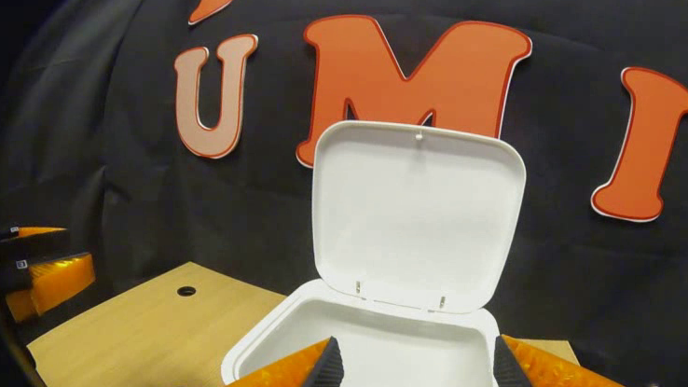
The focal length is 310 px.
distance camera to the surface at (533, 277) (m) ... 0.441
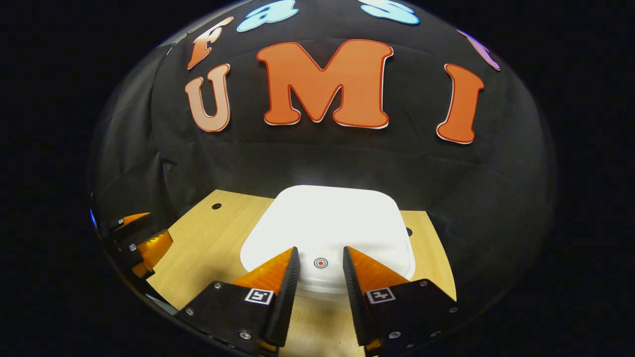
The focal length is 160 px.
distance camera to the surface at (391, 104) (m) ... 0.326
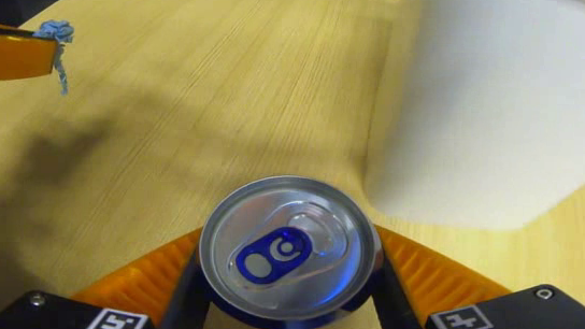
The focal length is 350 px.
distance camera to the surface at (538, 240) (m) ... 0.219
